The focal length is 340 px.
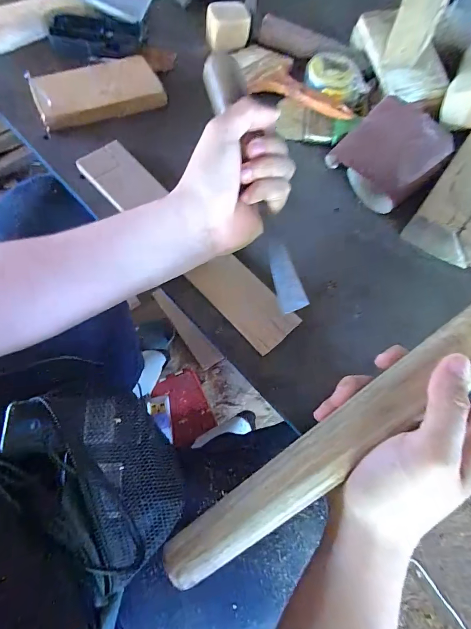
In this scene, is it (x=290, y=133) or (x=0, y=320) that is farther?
(x=290, y=133)

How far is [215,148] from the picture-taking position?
255 mm

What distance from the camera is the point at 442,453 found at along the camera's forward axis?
17.8 centimetres

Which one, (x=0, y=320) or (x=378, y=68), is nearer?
(x=0, y=320)

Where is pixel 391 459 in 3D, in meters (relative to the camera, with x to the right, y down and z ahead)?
(0.085, 0.080, 0.189)

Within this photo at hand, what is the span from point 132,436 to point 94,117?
0.35 meters

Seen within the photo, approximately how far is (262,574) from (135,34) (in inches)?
24.97

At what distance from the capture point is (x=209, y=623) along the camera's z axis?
1.098 feet

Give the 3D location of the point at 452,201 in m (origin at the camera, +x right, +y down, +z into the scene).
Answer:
(0.205, -0.107, 0.326)

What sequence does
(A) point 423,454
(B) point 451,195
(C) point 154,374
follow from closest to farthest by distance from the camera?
(A) point 423,454
(B) point 451,195
(C) point 154,374

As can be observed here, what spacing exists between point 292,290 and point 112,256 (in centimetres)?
14.1

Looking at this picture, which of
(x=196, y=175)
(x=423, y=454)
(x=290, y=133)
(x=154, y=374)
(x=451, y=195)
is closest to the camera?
(x=423, y=454)

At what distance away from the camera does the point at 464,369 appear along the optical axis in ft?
0.66

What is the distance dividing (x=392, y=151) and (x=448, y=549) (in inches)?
43.11

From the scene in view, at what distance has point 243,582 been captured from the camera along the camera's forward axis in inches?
13.36

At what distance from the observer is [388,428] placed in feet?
0.68

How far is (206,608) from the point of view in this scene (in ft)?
1.10

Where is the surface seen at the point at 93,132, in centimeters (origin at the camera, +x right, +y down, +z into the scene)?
(-15.9, -20.4, 38.6)

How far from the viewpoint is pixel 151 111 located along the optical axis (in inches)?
15.85

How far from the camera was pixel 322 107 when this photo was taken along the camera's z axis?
0.39m

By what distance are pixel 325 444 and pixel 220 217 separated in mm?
174

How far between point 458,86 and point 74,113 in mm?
416

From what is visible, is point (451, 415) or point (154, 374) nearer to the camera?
point (451, 415)
